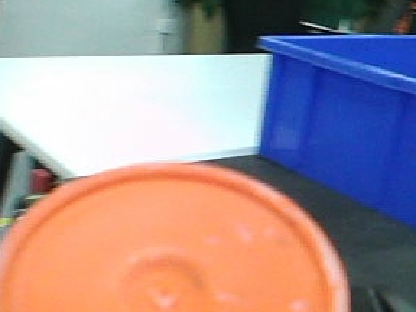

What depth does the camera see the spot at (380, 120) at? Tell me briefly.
About 913 mm from the camera.
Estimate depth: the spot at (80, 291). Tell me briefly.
Somewhere near 89 mm.
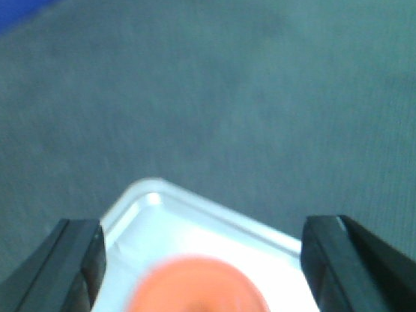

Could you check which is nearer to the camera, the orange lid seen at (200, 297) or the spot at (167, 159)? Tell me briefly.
The orange lid seen at (200, 297) sits closer.
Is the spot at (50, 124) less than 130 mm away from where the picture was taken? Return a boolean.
False
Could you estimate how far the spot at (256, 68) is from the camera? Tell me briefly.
Approximately 347 mm.
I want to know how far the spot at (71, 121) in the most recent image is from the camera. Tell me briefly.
Roughly 296 mm from the viewpoint.
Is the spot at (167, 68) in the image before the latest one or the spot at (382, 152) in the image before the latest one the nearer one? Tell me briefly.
The nearer one is the spot at (382, 152) in the image before the latest one.
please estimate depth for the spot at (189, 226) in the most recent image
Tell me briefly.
It's roughly 228 mm from the lens.
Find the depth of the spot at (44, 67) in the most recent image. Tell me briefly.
Around 351 mm.
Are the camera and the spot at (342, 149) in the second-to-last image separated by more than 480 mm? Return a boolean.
True
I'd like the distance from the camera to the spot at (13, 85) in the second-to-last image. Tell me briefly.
Estimated at 1244 mm.
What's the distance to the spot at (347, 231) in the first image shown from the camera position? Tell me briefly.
Approximately 869 mm.
